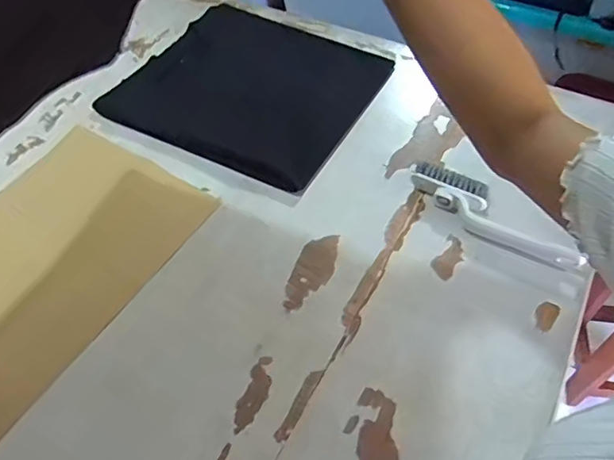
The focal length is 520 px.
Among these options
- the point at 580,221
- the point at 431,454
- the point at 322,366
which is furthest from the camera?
the point at 322,366

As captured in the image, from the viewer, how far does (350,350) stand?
0.537 m

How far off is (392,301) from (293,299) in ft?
0.363

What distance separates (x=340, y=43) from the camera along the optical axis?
817mm

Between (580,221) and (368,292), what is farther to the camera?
(368,292)

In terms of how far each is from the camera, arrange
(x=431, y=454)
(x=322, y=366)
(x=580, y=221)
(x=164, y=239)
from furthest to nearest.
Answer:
1. (x=164, y=239)
2. (x=322, y=366)
3. (x=431, y=454)
4. (x=580, y=221)

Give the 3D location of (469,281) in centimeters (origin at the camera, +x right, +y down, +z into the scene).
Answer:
(18.4, 5.9, 57.4)

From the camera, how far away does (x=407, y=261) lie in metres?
0.595

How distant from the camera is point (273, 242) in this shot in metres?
0.616

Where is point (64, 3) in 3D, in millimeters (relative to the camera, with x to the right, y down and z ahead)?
(-221, -208, 487)

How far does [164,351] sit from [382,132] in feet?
1.257

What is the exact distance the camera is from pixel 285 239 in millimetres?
621

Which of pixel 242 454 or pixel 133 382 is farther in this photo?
pixel 133 382

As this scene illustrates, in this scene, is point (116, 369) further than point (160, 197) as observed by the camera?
No

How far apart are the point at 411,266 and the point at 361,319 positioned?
0.090 metres

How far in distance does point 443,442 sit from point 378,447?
6.0cm

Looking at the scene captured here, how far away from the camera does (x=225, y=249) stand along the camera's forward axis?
1.952ft

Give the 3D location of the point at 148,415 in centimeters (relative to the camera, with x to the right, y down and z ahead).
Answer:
(-16.4, 19.4, 54.7)

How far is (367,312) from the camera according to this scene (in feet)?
1.833

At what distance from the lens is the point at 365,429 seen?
49.0 centimetres

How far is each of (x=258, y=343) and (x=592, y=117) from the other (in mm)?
571

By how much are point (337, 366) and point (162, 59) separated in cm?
58.1

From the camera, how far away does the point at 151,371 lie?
56.3 centimetres
